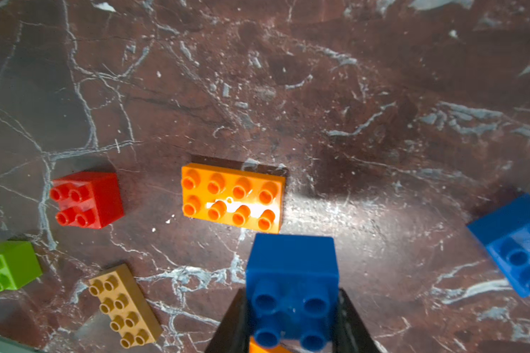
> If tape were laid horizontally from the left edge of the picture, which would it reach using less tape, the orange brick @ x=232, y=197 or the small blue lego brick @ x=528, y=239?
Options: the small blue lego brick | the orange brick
the orange brick
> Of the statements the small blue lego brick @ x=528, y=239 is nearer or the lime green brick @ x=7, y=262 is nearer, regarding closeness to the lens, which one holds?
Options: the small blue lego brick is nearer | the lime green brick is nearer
the small blue lego brick is nearer
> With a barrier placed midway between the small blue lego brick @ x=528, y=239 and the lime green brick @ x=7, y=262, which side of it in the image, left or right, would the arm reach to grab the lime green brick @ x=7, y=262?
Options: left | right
left
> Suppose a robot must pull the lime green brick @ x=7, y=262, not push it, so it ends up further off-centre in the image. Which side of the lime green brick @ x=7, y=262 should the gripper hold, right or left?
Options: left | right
left
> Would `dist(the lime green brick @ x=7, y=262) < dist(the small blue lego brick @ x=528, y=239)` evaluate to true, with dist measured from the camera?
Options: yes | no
no
